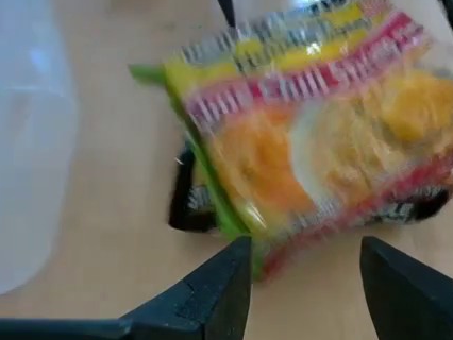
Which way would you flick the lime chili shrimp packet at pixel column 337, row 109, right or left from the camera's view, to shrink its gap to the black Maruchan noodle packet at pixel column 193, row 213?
Left.
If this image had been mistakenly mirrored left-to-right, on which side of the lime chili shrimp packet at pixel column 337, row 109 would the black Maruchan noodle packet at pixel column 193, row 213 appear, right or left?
Right.
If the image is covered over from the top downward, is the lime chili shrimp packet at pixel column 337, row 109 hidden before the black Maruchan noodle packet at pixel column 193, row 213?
Yes.
